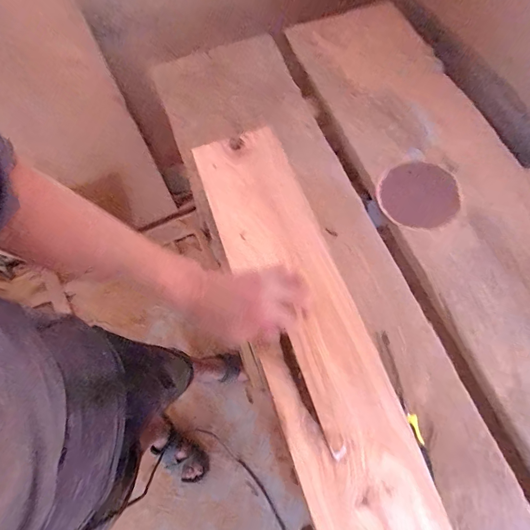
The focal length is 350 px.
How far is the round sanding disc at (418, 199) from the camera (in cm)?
73.3
